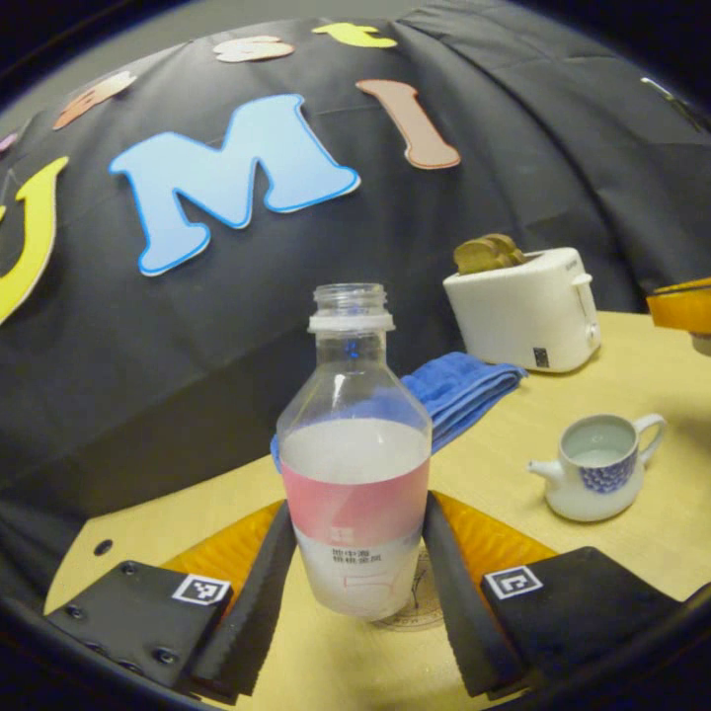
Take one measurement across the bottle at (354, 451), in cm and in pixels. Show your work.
Actual size ≈ 5.4 cm
Endpoints: (278, 451), (430, 451)
Size in pixels = 430 - 278 = 152 px
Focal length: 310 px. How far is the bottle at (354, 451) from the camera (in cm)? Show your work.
Depth = focal length * actual size / size in pixels = 310 * 5.4 / 152 = 11.0 cm
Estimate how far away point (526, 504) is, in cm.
21.5
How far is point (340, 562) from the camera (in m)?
0.105
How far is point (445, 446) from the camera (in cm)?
34.9
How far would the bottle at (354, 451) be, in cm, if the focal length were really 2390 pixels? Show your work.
Depth = focal length * actual size / size in pixels = 2390 * 5.4 / 152 = 84.9 cm
